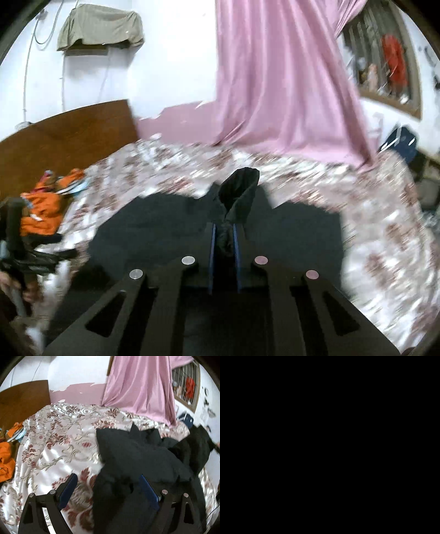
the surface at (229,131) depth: 113 cm
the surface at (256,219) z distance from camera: 38 cm
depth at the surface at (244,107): 104 cm
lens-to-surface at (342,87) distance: 68 cm
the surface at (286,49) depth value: 74 cm
